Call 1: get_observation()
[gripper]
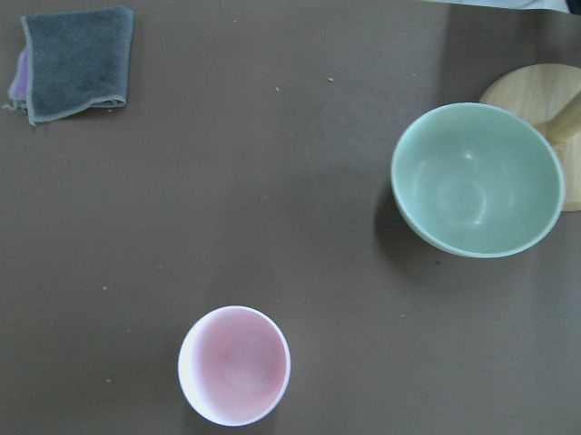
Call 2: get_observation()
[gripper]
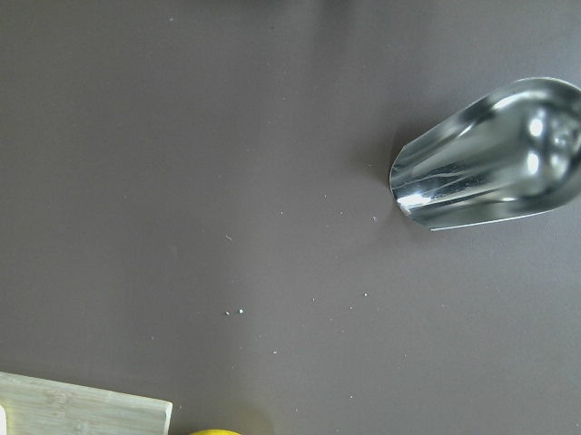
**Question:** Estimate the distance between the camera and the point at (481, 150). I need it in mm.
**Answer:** 312 millimeters

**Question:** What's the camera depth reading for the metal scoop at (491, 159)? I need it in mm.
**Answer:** 313 millimeters

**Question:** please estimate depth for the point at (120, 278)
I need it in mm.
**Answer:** 335 millimeters

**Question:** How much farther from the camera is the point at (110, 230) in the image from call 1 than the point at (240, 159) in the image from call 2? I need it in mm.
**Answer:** 73 millimeters

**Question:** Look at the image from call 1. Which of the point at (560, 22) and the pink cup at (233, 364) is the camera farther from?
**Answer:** the point at (560, 22)

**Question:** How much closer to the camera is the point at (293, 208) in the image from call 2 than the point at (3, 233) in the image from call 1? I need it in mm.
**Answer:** 76 millimeters

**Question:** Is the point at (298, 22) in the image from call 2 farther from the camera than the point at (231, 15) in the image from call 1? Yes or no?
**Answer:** no

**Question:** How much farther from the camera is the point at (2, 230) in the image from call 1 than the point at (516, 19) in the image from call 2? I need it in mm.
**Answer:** 81 millimeters

